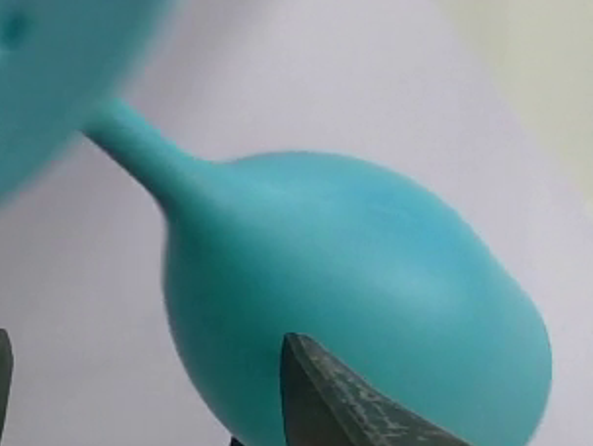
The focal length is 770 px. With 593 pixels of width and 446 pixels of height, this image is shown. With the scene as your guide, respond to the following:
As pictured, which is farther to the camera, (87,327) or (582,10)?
(582,10)

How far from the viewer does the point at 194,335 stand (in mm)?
160

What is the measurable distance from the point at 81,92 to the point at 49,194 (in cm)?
77.8

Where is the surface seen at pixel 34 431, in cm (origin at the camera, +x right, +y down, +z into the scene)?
(-27.6, 22.1, 77.0)

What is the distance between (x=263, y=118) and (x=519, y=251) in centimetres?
31.3

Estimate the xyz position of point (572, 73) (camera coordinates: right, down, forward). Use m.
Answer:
(0.313, -0.171, 0.951)

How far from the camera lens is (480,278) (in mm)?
180

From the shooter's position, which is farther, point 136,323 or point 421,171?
point 421,171

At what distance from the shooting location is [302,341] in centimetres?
14.3

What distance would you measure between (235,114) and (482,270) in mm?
696

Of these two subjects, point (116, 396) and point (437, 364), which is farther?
point (116, 396)

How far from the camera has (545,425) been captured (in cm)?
85.9

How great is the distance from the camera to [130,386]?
0.783m

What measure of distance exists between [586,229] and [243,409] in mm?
806

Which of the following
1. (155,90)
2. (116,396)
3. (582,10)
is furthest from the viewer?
(582,10)

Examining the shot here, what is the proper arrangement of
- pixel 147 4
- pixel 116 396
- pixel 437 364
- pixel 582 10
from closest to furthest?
pixel 147 4 < pixel 437 364 < pixel 116 396 < pixel 582 10

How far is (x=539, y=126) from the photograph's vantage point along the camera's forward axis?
36.90 inches

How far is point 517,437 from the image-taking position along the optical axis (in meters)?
0.192

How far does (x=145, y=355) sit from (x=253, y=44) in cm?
36.7

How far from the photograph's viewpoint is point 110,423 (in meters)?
0.774

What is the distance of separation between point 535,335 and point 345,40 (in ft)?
2.378

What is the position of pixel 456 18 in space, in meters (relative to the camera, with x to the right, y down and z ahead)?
(0.184, -0.239, 0.949)

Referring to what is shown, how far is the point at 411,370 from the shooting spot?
0.525 feet
